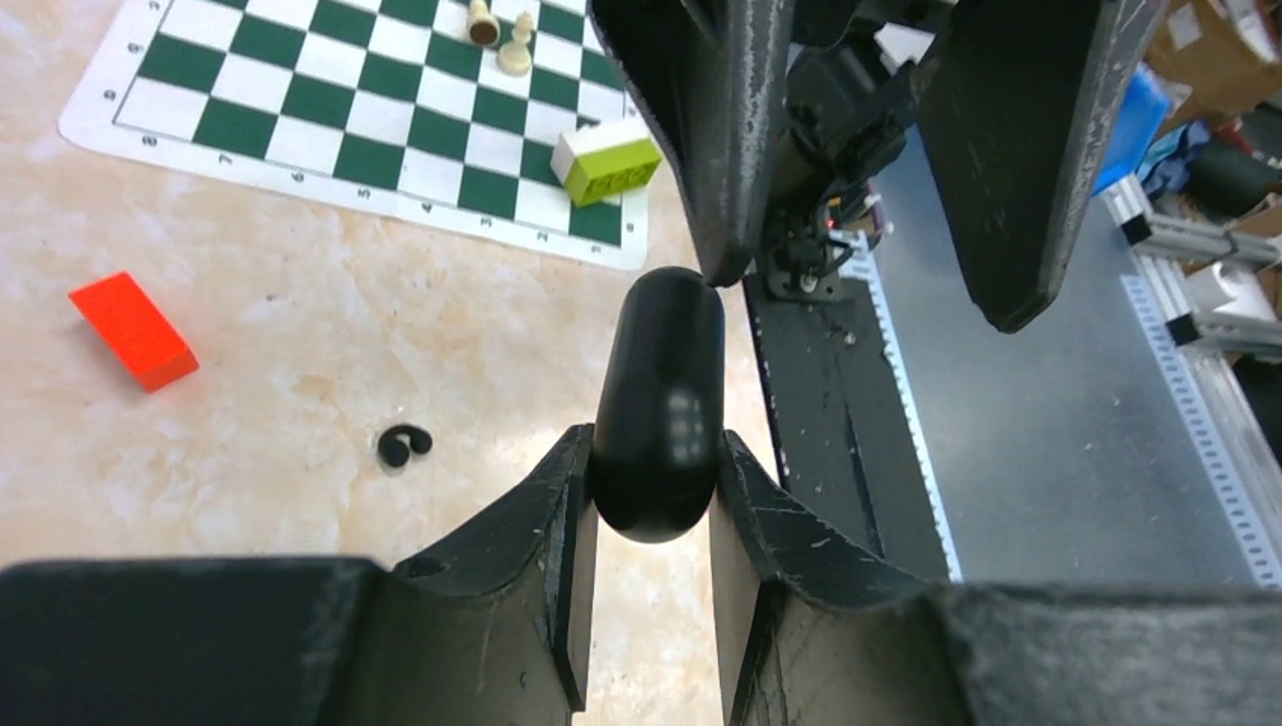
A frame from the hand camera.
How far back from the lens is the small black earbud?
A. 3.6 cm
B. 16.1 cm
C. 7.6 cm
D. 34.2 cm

D.

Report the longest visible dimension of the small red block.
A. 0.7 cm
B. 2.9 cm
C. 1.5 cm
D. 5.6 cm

D.

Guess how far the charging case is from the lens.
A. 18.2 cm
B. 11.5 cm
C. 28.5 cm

B.

